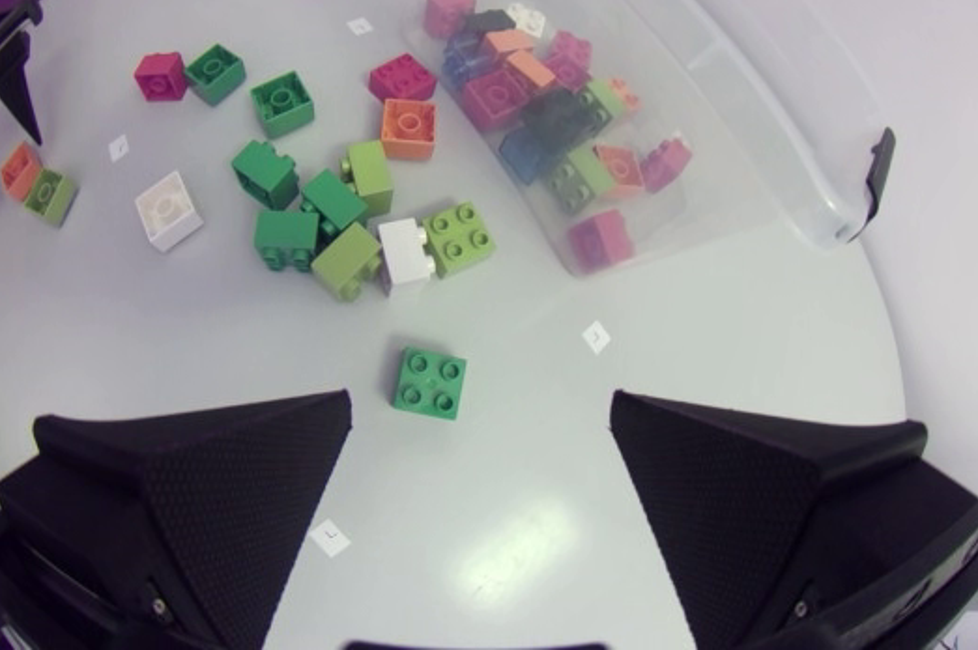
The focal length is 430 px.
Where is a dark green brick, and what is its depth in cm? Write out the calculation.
Position in the image: (432, 381)
Opposite edges: (398, 377), (460, 389)
Apparent span = √((460 − 398)² + (389 − 377)²) = 63 px
True span ≈ 3.1 cm
Distance = focal length × true span ÷ apparent span = 430 × 3.1 ÷ 63 = 21.2 cm
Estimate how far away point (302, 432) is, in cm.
7.6
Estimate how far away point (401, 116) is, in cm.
23.2
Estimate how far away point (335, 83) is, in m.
0.250
